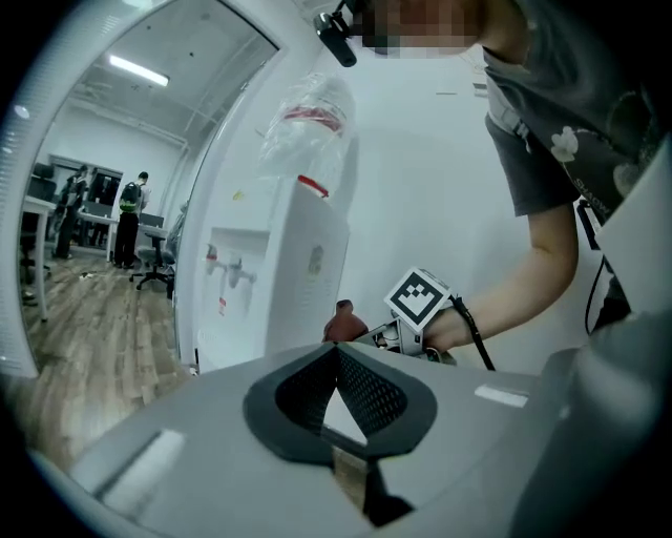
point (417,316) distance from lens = 7.1 inches
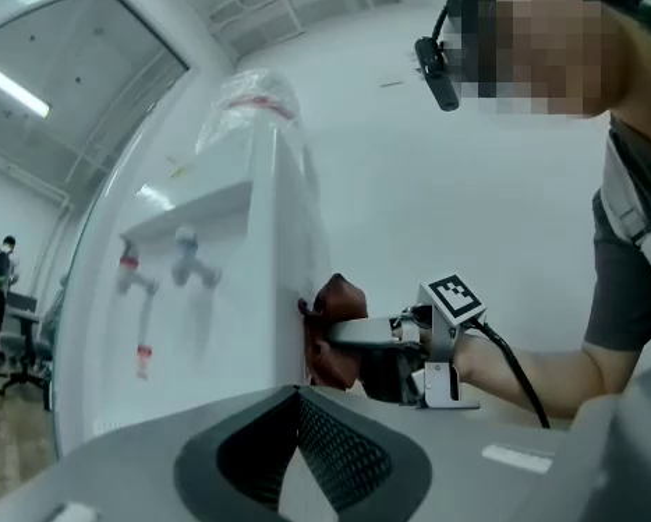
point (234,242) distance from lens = 8.7 inches
